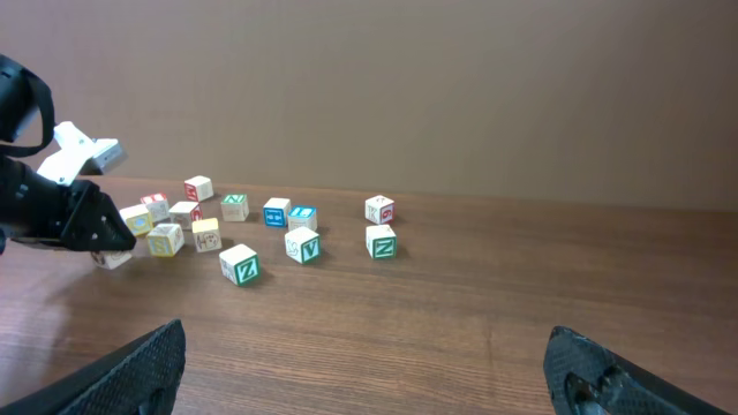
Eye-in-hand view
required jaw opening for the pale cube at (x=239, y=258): 4 cm.
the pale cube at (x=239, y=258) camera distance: 41 cm.
